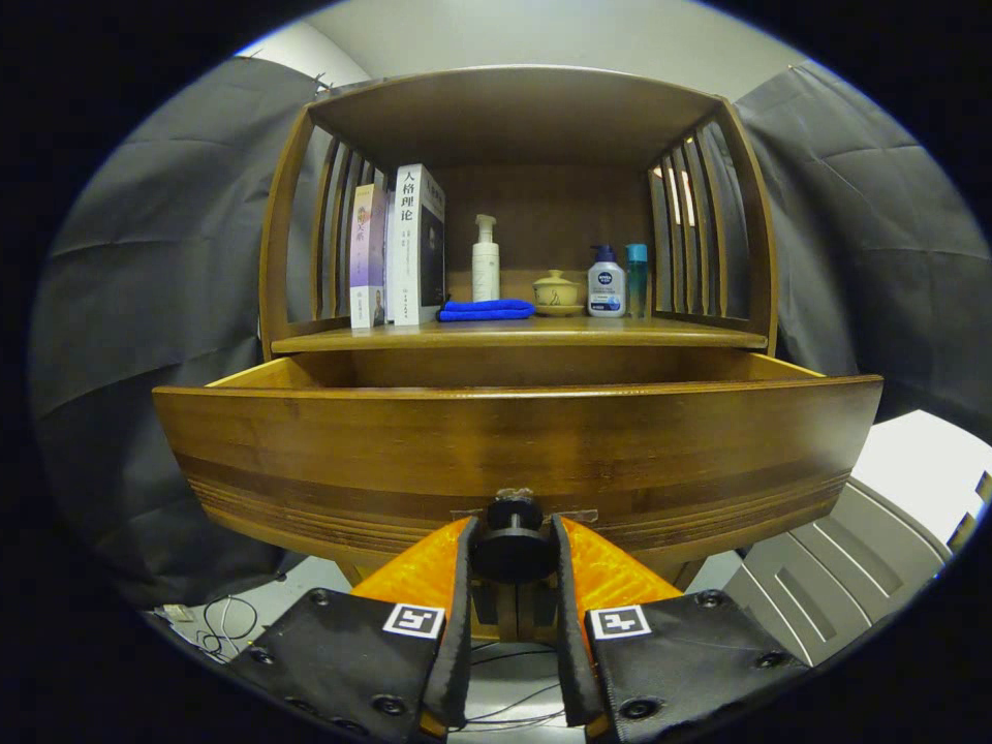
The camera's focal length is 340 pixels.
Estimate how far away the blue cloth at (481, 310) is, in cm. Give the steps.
Real span ~ 13.7 cm
Edge pixels: (438, 312), (534, 308)
Apparent span = sqrt((534 - 438)**2 + (312 - 308)**2) = 96 px
Depth = focal length * real span / apparent span = 340 * 13.7 / 96 = 48.5 cm
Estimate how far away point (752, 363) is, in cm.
28.3
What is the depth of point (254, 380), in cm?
24.0
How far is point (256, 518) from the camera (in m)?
0.162
